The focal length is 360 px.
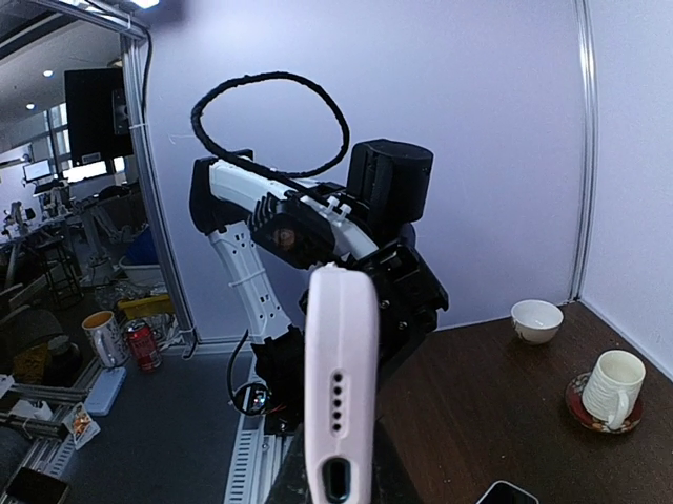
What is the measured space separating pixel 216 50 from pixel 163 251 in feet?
1.429

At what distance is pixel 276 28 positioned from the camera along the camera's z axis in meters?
0.589

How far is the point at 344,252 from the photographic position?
0.251 m

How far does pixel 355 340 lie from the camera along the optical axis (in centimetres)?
6.1

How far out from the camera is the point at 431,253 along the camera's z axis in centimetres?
78.0

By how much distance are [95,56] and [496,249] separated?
4021mm

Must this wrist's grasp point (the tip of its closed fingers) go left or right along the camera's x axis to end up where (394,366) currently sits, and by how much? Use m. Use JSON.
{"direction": "right", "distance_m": 0.034}

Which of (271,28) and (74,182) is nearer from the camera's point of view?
(271,28)

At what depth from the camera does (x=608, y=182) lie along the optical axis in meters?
0.679

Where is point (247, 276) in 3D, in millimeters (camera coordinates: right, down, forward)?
(-143, 42, 534)

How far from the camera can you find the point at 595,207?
2.428 feet

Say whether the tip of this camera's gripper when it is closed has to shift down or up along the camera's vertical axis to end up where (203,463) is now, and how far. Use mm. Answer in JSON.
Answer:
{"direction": "down", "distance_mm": 290}

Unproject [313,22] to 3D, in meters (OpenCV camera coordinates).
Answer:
(-0.053, -0.437, 0.591)

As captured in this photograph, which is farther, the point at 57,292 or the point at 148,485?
the point at 57,292

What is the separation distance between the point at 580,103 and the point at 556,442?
0.747 metres

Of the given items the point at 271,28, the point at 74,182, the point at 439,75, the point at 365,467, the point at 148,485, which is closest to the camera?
the point at 365,467

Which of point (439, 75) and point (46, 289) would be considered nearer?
point (439, 75)

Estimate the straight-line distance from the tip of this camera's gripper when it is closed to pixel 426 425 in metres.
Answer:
0.511

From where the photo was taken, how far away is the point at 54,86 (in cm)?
273.8

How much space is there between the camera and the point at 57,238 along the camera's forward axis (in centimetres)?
289.4

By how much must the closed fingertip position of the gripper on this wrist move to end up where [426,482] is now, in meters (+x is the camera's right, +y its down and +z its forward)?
(0.119, 0.276, 0.331)

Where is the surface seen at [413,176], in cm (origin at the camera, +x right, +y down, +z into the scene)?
(5.8, -5.8, 27.8)

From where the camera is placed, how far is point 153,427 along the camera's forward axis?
0.542 meters

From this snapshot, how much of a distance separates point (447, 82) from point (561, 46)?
1.076 ft

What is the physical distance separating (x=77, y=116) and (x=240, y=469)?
0.778 meters

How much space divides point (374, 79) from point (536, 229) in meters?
0.521

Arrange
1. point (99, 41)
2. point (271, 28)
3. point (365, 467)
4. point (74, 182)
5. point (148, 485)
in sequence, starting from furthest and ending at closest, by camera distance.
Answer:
point (74, 182) > point (99, 41) > point (271, 28) > point (148, 485) > point (365, 467)
